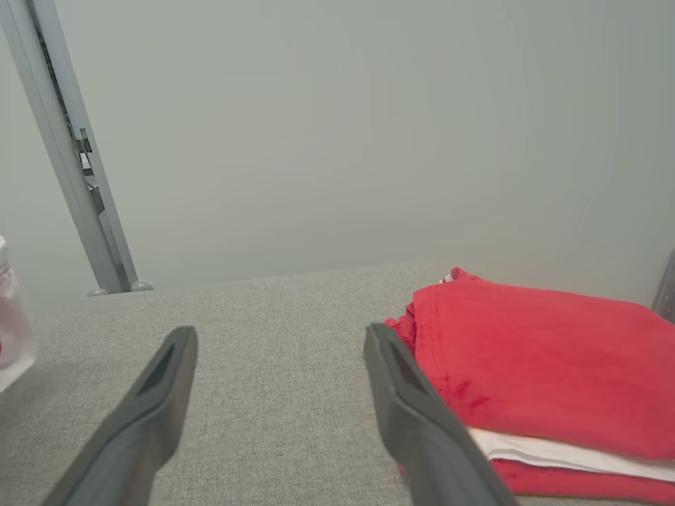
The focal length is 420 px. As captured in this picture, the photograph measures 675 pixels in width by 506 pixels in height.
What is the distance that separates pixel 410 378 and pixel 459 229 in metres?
0.662

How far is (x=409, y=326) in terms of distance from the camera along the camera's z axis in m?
0.293

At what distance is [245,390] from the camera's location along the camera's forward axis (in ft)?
0.851

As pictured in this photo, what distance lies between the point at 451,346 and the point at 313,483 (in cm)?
11.5

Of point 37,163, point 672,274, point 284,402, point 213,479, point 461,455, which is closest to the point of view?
point 461,455

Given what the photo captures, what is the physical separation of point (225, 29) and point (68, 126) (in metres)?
0.271

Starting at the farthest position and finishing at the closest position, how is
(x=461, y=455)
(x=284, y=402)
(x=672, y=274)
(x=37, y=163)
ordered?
(x=672, y=274) > (x=37, y=163) > (x=284, y=402) > (x=461, y=455)

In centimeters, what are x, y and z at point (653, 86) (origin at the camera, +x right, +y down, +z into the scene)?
(44.0, -23.1, 66.3)

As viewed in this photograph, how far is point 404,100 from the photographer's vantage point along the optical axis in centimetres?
63.7

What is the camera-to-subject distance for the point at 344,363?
0.942 ft

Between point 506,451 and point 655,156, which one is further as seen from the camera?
point 655,156

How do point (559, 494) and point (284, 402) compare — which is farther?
point (284, 402)

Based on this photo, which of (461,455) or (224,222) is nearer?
(461,455)

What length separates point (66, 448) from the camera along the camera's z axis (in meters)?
0.209

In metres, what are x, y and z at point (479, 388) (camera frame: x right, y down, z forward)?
(0.076, 0.073, 0.230)

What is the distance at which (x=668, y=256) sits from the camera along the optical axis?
78.9 cm

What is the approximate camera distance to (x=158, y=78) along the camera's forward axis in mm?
581

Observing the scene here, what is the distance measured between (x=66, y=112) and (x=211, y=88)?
219mm

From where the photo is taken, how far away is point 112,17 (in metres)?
0.545

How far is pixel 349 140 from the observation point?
649mm

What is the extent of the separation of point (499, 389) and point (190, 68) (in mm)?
561

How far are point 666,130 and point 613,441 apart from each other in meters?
0.652

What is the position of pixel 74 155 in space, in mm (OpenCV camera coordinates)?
(-397, -150, 601)
